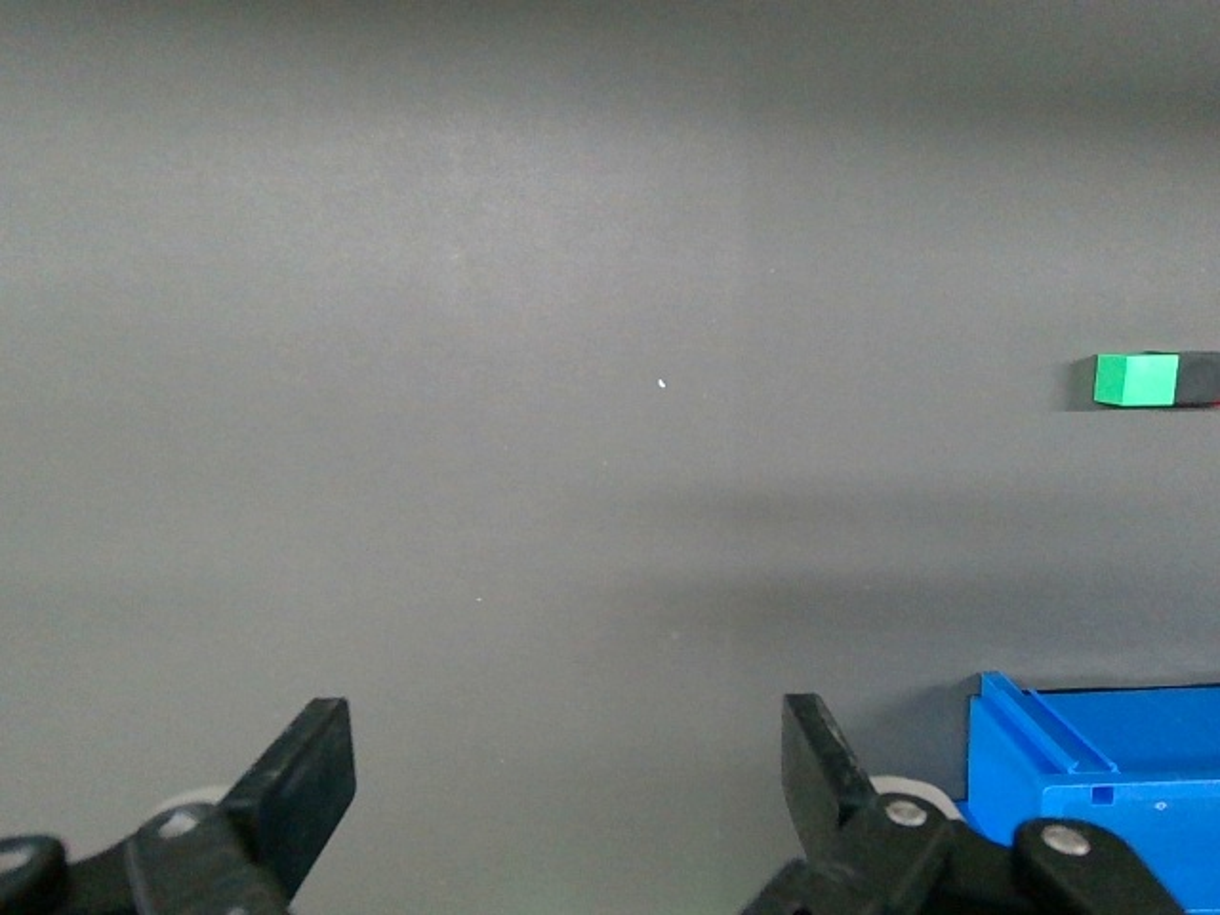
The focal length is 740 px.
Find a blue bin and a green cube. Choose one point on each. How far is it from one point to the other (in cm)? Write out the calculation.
Blue bin: pixel (1125, 761), depth ≈ 49.6 cm
Green cube: pixel (1140, 380), depth ≈ 51.1 cm
Gap in the image plane ≈ 26.1 cm
Depth gap = 51.1 - 49.6 = 1.5 cm
Straight-line distance = √(gap in the image plane² + depth gap²) = √(26.1² + 1.5²) = 26.1 cm
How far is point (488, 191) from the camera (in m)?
0.54
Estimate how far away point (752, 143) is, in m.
0.53
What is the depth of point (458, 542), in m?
0.58
